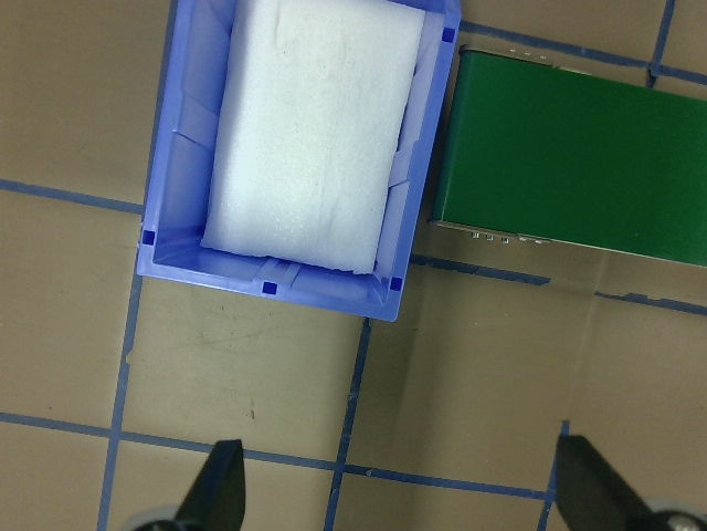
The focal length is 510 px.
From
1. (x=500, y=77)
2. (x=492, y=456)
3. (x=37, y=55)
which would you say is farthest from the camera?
(x=492, y=456)

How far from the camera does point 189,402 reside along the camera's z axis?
54.0cm

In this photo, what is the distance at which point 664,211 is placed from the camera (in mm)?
475

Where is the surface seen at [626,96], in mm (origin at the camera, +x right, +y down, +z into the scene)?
(242, -153, 458)

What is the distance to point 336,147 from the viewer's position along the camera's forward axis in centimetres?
48.7

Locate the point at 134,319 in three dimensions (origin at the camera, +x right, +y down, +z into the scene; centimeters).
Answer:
(-22.8, 5.3, 52.6)

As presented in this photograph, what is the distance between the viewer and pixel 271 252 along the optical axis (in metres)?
0.49

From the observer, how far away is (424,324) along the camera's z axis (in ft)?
1.79

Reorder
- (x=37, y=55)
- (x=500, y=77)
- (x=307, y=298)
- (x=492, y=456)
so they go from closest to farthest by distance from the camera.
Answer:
(x=307, y=298), (x=500, y=77), (x=37, y=55), (x=492, y=456)

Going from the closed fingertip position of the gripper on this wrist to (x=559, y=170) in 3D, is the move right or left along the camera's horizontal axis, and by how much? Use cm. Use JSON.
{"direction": "right", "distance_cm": 17.1}

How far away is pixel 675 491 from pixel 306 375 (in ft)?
1.47

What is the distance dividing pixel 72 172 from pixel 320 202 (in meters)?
0.25

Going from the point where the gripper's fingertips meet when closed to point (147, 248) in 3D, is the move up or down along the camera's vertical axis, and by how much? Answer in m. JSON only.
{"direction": "up", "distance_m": 0.072}

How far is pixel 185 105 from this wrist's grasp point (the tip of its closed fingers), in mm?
319

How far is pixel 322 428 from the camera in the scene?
0.55 meters

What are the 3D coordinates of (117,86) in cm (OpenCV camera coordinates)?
(-23.2, -17.6, 49.8)

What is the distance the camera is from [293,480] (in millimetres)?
557

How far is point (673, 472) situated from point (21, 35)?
829 mm

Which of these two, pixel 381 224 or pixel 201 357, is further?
pixel 201 357

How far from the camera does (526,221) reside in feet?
1.52

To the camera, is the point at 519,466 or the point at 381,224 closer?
the point at 381,224

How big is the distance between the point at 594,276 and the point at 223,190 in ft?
1.30

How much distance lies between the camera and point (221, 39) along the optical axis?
453 millimetres

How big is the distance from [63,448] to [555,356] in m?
0.53

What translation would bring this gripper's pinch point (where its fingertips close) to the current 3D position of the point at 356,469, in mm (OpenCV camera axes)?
(-13, 163, 399)

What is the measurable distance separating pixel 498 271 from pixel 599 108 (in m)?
0.18

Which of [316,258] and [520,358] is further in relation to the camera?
[520,358]
